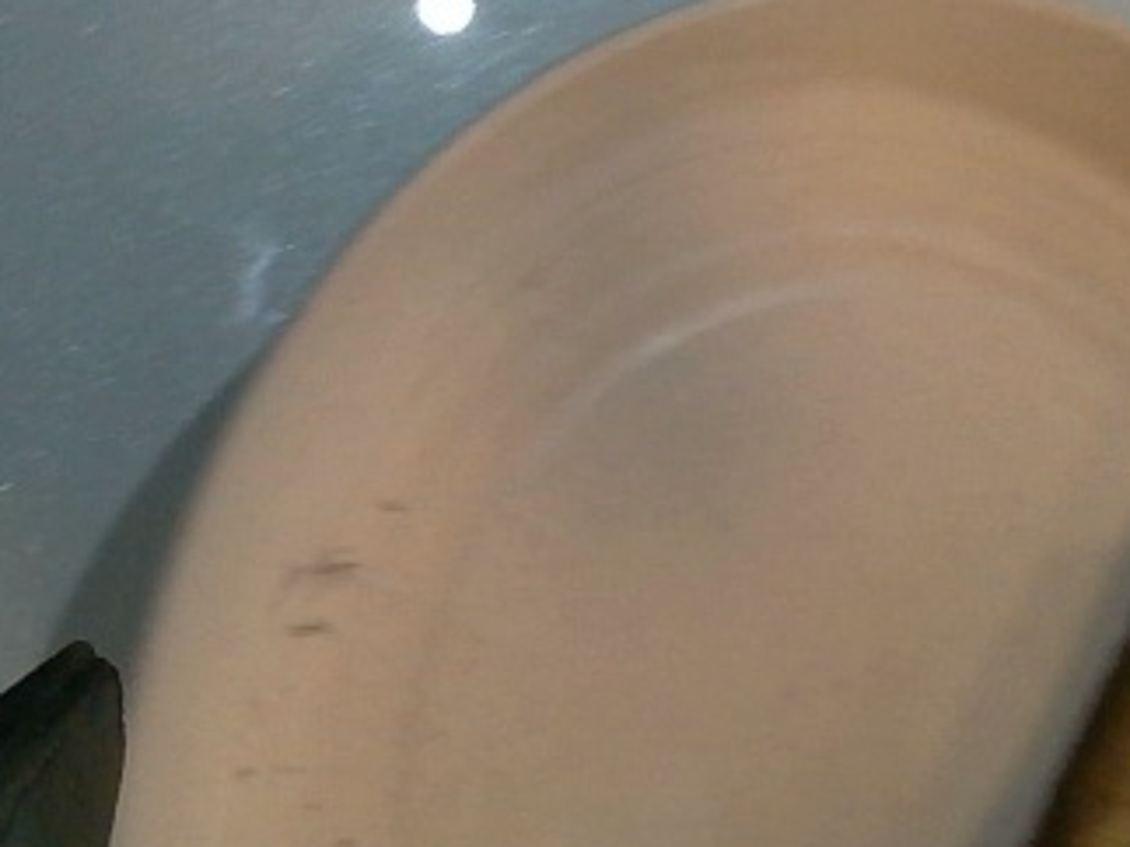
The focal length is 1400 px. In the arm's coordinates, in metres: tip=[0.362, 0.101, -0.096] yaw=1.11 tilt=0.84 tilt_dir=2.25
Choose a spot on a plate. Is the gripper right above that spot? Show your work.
Plate: pixel (634, 607)
Spot straight below the gripper: (367, 706)
Gap right in the picture ≈ 0.036 m
Gap up in the picture ≈ 0.013 m
Picture right, in the arm's axes = (cos(yaw), sin(yaw)) = (cos(1.11), sin(1.11)) = (0.445, 0.896)
Picture up, in the arm's axes = (-sin(yaw), cos(yaw)) = (-0.896, 0.445)
Move = gap right × picture right + gap up × picture up = 0.036 × (0.445, 0.896) + 0.013 × (-0.896, 0.445) = (0.004, 0.038) m
New position = tip + move = (0.362, 0.101) + (0.004, 0.038) = (0.366, 0.139) m
Length of the move = √(0.004² + 0.038²) = 0.038 m
Lined up (within 0.02 m)? 0.038 ≥ 0.02, so no
